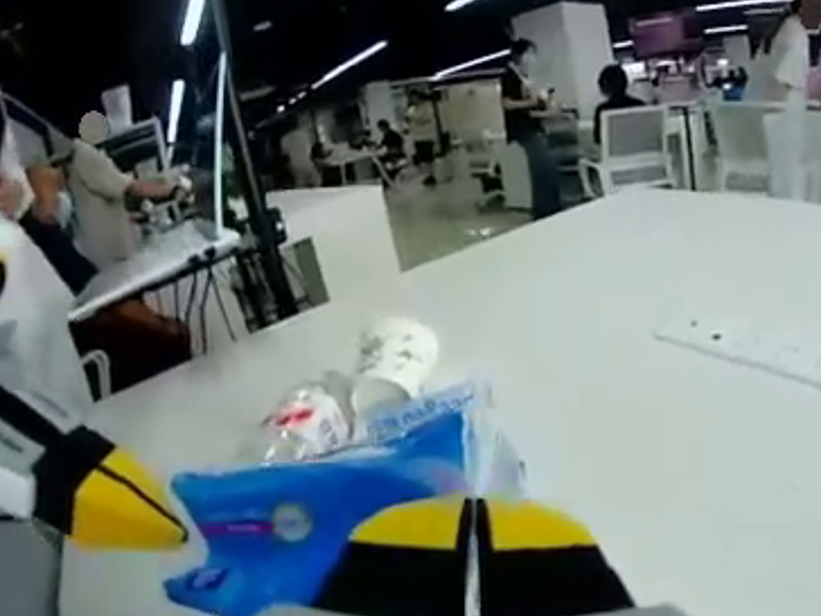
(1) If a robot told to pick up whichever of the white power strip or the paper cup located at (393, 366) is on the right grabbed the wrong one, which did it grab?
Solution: the paper cup
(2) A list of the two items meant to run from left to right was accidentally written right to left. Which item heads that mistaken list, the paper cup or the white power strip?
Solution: the white power strip
